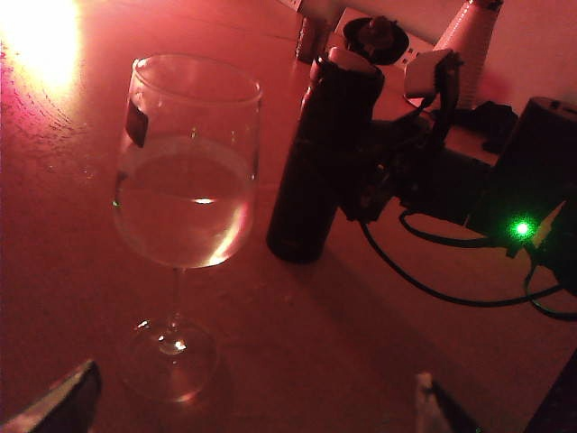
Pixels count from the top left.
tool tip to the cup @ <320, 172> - 0.291m
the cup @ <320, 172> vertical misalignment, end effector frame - 0.066m down
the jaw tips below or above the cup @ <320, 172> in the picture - below
